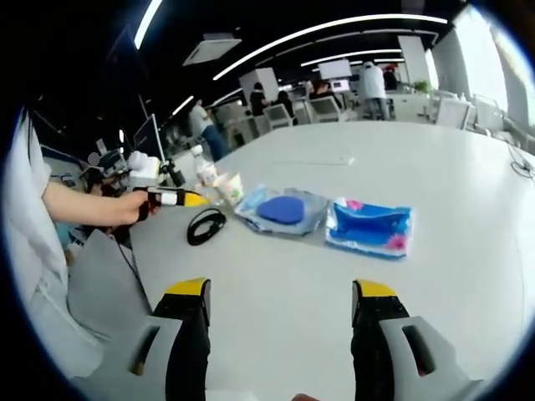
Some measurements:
Is `depth(the bottle @ column 205, row 169) - depth(the blue tissue pack @ column 372, row 230)` negative or positive?
positive
If a pointer landed on the paper cup @ column 227, row 184 when it was meant for the blue tissue pack @ column 372, row 230, which direction would correct it, right or left?
right
A list sorted from nearest to farthest from the camera puts the blue tissue pack @ column 372, row 230 before the paper cup @ column 227, row 184. Is that order wrong or correct?
correct
If the image is given a quarter turn counterclockwise, would the bottle @ column 205, row 169 end up below or above the blue tissue pack @ column 372, row 230?
below
